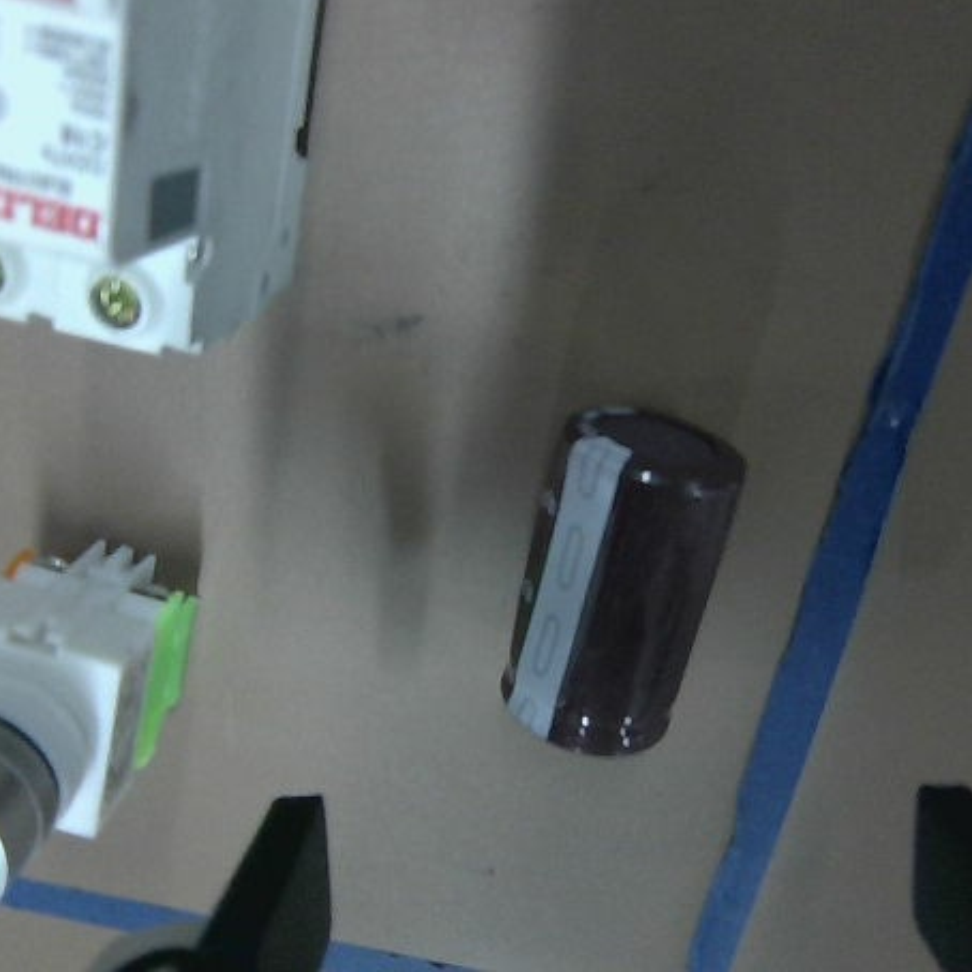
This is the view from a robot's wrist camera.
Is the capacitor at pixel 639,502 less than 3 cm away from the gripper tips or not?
no
